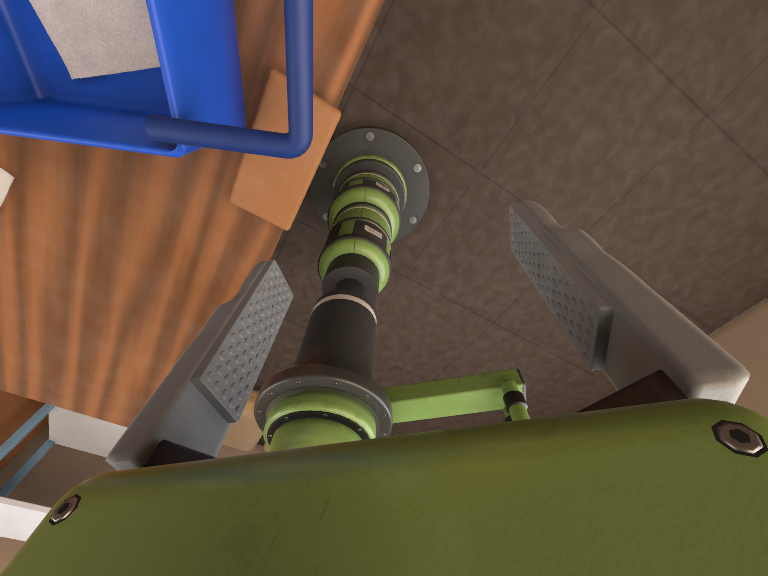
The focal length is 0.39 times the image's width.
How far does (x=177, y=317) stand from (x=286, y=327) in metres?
1.063

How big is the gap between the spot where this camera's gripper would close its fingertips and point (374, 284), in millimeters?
472

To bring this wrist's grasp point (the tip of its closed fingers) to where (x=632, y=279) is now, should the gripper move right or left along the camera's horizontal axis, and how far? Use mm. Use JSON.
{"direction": "right", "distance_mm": 57}

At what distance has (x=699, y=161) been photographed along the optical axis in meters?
1.087

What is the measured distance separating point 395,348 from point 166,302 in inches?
48.04

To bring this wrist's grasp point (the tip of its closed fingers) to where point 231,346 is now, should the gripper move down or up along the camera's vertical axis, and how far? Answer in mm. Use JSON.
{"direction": "down", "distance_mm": 34}

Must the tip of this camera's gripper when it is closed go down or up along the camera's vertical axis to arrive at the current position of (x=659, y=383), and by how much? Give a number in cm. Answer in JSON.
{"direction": "down", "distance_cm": 3.3}

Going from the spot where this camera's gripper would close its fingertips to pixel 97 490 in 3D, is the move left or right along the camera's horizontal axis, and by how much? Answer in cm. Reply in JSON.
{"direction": "left", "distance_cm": 5.0}

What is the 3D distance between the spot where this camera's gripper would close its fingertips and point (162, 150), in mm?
223

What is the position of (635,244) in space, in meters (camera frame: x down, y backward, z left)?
(-0.172, -1.264, -0.993)

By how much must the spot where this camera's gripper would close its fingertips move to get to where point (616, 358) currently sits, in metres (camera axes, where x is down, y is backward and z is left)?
(0.032, 0.068, -0.053)

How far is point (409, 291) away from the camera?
1419mm

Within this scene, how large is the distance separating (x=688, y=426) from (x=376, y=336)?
1.554 meters

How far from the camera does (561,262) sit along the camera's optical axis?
91mm

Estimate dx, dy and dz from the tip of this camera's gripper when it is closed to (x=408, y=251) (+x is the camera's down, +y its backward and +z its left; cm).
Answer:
(-13.4, -116.3, -9.7)

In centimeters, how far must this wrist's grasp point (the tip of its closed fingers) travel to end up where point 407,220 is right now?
107.0

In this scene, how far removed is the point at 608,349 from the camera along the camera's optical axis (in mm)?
80

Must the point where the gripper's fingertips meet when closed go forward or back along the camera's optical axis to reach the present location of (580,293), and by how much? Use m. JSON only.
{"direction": "back", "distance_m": 0.064}

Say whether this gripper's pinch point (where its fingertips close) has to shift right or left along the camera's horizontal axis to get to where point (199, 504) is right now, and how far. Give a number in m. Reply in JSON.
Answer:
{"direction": "left", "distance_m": 0.030}

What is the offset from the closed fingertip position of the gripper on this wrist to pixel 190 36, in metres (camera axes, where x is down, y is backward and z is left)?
(-0.172, -0.093, 0.147)
